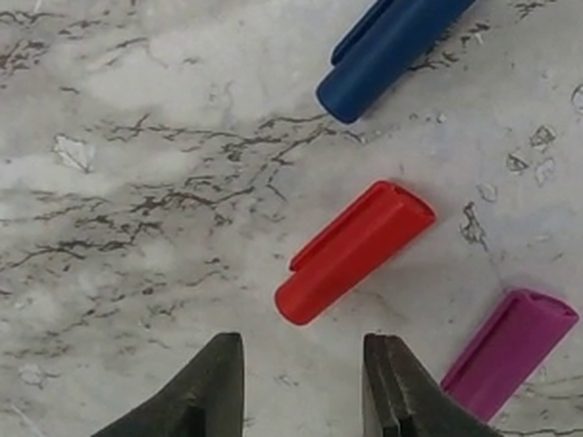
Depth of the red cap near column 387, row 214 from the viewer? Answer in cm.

16.1 cm.

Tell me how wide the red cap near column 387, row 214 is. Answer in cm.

1.4 cm.

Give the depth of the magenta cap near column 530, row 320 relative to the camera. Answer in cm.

16.0 cm.

